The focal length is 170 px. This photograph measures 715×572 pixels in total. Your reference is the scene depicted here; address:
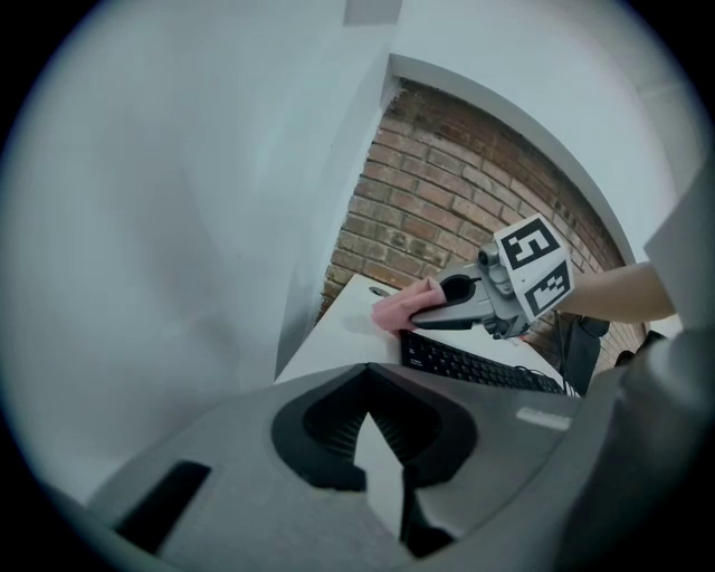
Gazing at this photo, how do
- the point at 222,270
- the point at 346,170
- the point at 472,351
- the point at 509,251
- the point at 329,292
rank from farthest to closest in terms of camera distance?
the point at 329,292, the point at 346,170, the point at 472,351, the point at 222,270, the point at 509,251

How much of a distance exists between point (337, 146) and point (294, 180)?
14.8 centimetres

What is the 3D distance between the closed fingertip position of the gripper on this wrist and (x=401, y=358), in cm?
10.2

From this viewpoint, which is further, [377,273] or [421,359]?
[377,273]

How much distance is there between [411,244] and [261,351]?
53.2 centimetres

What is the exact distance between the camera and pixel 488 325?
169mm

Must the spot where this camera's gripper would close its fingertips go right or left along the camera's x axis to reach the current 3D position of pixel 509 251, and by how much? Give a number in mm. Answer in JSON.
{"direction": "right", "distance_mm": 150}

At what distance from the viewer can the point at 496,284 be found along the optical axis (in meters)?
0.161

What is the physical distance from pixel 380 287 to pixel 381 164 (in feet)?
1.261

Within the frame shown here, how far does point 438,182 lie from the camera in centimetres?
45.3

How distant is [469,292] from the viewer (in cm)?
18.7

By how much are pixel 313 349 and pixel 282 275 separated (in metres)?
0.228

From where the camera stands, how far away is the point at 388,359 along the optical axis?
0.718ft

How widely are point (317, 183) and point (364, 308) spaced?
284 millimetres

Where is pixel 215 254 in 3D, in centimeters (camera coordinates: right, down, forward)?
(-19.9, -4.0, 18.5)

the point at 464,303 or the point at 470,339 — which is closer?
the point at 464,303

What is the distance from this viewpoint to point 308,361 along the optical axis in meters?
0.170

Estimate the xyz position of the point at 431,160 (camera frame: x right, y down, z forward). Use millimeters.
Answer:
(217, -385, 437)

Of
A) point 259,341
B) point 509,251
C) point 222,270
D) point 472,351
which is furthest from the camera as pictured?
point 259,341

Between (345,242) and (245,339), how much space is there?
391mm

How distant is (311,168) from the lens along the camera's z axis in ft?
0.957

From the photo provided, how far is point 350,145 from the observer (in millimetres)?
361

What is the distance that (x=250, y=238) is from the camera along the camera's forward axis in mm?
233

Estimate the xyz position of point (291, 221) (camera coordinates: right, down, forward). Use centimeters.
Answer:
(-14.1, -12.3, 31.0)

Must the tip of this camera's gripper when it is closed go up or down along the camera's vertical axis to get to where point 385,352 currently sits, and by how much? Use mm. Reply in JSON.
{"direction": "down", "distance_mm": 47}

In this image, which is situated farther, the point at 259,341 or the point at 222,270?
the point at 259,341

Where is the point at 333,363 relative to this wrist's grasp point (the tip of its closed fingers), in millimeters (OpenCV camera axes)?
(-41, 39, 71)
